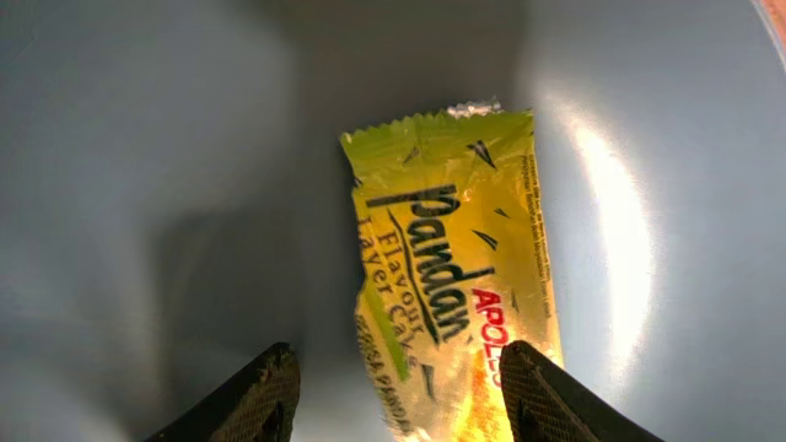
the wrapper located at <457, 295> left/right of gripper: right
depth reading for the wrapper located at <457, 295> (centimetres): 9.0
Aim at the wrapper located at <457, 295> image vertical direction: up
